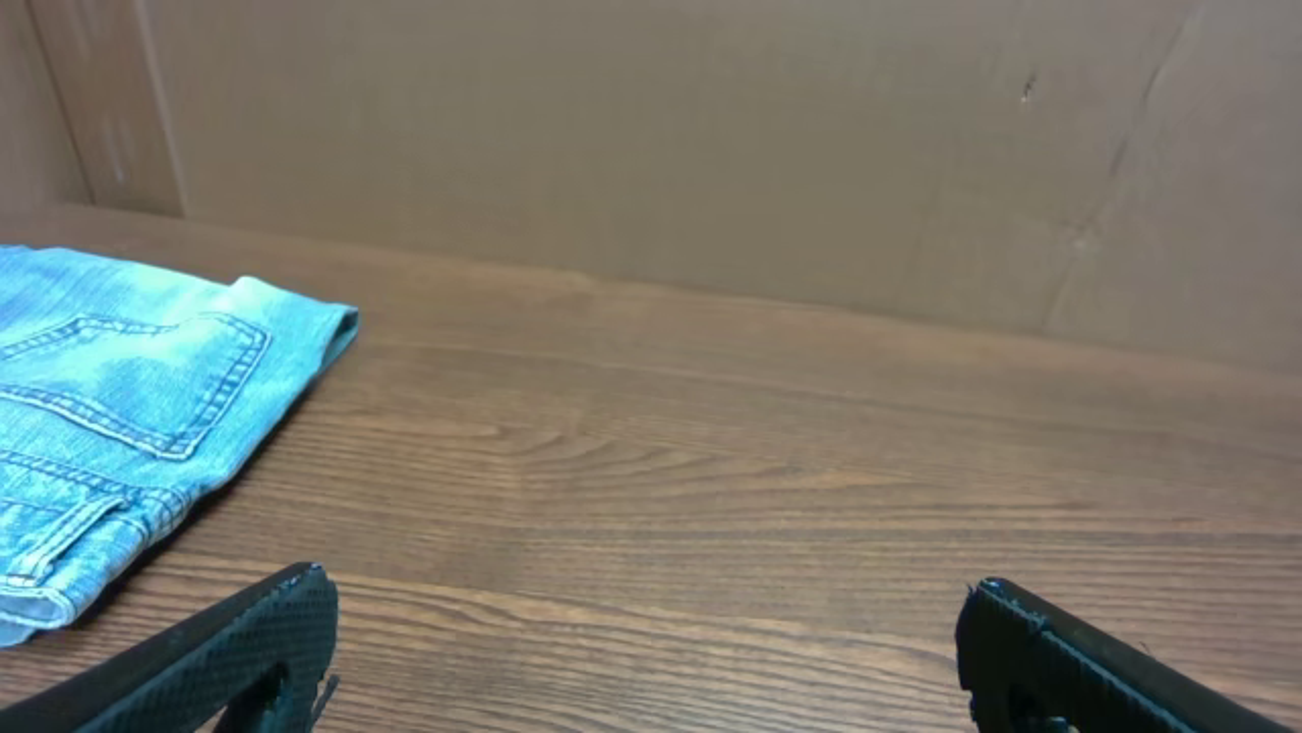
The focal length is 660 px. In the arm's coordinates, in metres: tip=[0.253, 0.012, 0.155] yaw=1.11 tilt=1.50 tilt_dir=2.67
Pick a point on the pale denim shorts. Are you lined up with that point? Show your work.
Pale denim shorts: at (123, 408)
Spot straight below the gripper: below the image
Offset right in the image ≈ -0.240 m
Offset up in the image ≈ 0.199 m
Image right, in the arm's axes = (cos(yaw), sin(yaw)) = (cos(1.11), sin(1.11)) = (0.445, 0.896)
Image up, in the arm's axes = (-sin(yaw), cos(yaw)) = (-0.896, 0.445)
Move = offset right × image right + offset up × image up = -0.240 × (0.445, 0.896) + 0.199 × (-0.896, 0.445) = (-0.285, -0.126) m
Goal = tip + move = (0.253, 0.012) + (-0.285, -0.126) = (-0.032, -0.114) m
Length of the move = √((-0.285)² + (-0.126)²) = 0.312 m
Lined up (within 0.02 m)? 0.312 ≥ 0.02, so no
